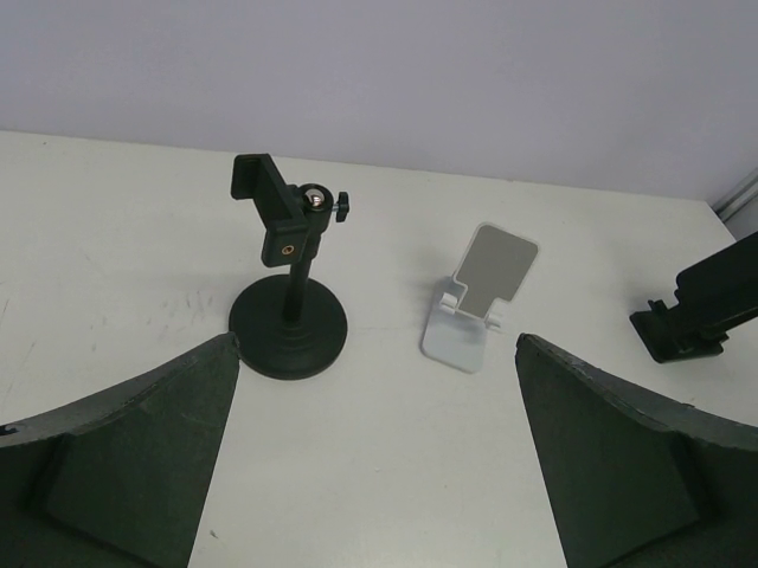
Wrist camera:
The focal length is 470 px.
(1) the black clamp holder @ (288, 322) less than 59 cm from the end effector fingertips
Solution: Yep.
